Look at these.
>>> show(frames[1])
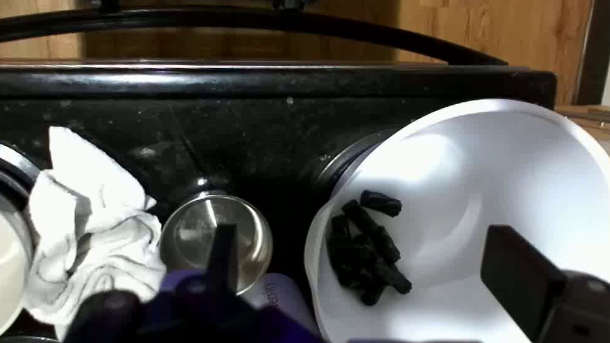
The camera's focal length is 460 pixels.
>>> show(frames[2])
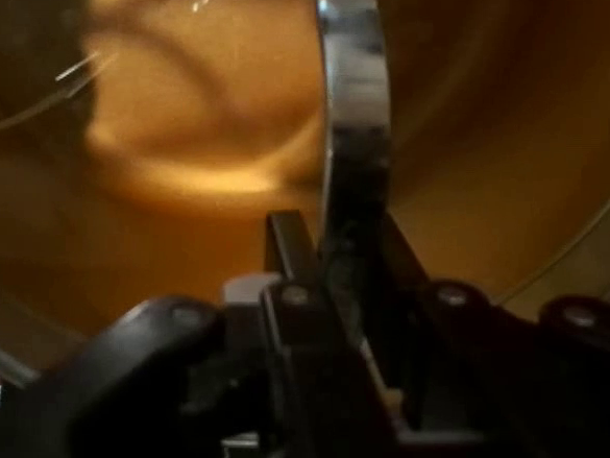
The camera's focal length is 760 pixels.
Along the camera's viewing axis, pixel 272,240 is 157 mm out.
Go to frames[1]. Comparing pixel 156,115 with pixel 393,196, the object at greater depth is pixel 393,196.
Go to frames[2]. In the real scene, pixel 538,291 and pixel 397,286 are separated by 109 mm, point to point.
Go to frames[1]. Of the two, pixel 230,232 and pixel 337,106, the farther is pixel 337,106.
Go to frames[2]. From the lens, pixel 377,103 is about 150 mm away.
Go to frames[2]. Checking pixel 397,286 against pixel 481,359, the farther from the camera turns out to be pixel 397,286.
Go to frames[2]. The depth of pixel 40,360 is 203 mm.
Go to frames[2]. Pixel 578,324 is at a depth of 126 mm.
